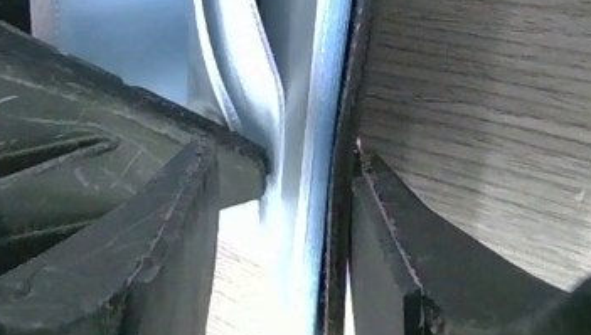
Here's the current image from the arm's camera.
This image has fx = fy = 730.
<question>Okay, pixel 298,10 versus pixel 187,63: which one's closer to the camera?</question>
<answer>pixel 298,10</answer>
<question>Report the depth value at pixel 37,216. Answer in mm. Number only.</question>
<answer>160</answer>
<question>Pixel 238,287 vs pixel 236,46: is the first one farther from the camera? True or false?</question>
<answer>true</answer>
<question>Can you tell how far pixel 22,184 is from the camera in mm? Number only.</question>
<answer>154</answer>
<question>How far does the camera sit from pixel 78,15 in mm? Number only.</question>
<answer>157</answer>
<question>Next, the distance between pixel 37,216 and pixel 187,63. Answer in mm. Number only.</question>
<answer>47</answer>
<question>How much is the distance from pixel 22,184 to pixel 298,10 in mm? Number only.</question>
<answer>69</answer>
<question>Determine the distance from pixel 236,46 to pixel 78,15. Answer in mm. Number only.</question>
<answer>36</answer>
